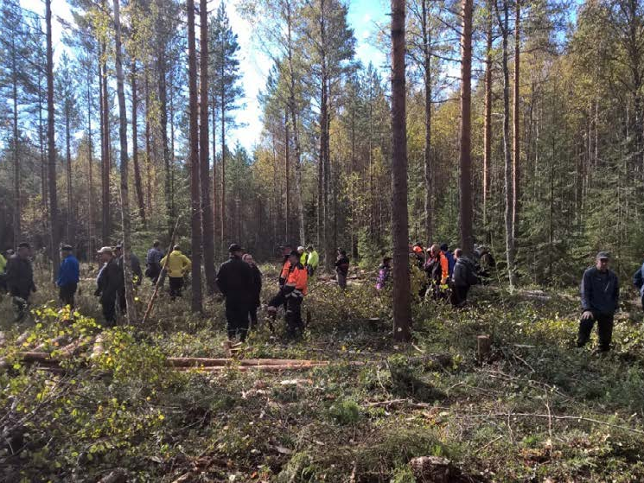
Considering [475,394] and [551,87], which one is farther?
[551,87]

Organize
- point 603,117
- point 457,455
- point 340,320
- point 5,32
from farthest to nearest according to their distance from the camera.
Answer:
point 603,117
point 5,32
point 340,320
point 457,455

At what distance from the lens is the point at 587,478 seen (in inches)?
130

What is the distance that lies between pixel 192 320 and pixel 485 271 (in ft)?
27.6

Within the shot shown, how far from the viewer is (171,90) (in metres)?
24.6

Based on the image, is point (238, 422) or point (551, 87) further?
point (551, 87)

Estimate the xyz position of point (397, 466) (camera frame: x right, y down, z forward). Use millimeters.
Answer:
(633, 1875, 3486)

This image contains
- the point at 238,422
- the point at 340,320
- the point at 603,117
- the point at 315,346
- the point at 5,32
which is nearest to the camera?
the point at 238,422

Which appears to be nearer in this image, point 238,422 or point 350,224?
point 238,422

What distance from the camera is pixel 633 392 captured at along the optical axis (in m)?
4.68

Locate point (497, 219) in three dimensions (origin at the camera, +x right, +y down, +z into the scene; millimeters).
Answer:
(8105, -997, 18925)

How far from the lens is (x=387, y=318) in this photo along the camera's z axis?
9.57 meters

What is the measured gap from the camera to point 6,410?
441 cm

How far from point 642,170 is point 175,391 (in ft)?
57.9

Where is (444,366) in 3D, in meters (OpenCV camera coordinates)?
(1.84, 1.88, 6.20)

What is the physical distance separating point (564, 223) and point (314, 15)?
14257mm

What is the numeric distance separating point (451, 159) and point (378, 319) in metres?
25.1

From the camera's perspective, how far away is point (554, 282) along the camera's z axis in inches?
547

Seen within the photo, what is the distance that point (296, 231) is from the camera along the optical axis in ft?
134

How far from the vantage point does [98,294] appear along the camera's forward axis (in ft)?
32.6

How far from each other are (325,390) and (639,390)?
3.76 metres

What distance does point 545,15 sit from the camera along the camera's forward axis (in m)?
13.0

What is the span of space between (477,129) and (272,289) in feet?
64.5
